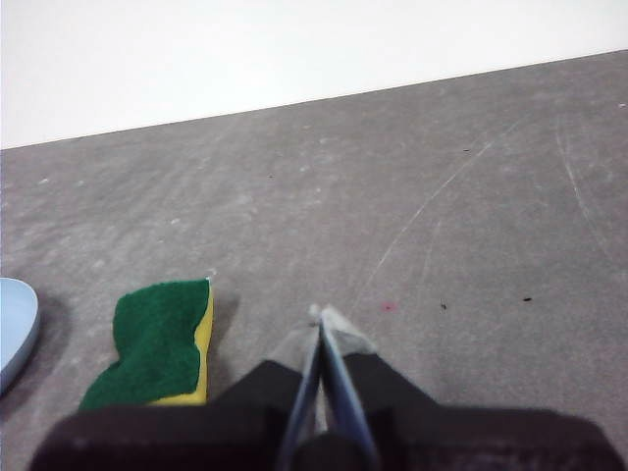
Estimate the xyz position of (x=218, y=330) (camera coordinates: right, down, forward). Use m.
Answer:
(-0.075, 0.070, 0.320)

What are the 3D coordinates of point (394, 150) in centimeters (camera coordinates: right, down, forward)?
(8.7, -10.0, 52.7)

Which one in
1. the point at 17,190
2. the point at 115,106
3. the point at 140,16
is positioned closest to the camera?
the point at 17,190

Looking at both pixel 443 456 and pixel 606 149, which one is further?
pixel 606 149

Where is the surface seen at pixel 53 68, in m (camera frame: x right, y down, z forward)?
(-0.461, -0.286, 0.763)

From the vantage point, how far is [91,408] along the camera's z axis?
0.796ft

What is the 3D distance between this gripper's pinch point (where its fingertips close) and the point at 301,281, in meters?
0.22

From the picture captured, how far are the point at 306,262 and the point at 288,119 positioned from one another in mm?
390

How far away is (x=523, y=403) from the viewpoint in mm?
231

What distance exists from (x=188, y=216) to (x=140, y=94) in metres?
0.41

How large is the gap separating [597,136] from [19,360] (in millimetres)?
549

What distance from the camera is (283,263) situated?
0.38 metres

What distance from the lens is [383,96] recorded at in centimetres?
70.9

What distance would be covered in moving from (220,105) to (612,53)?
63.3 cm

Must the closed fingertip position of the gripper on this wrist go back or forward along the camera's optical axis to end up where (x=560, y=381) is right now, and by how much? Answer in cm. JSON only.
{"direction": "forward", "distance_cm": 10.4}

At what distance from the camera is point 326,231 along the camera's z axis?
40.5 centimetres

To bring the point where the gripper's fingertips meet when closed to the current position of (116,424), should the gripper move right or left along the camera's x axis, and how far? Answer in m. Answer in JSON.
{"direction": "left", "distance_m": 0.025}

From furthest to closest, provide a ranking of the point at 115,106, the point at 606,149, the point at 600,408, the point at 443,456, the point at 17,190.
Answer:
the point at 115,106 > the point at 17,190 > the point at 606,149 > the point at 600,408 > the point at 443,456

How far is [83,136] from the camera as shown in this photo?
827mm

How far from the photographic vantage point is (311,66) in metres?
0.73

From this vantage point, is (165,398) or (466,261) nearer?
(165,398)

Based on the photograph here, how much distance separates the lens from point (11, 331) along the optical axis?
0.35 meters

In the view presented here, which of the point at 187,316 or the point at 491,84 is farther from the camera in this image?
the point at 491,84

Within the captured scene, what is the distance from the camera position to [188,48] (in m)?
0.73

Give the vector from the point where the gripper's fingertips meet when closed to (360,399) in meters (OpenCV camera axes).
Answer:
(0.007, 0.004, -0.053)

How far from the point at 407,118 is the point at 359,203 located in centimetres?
23.0

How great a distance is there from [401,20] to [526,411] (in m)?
0.72
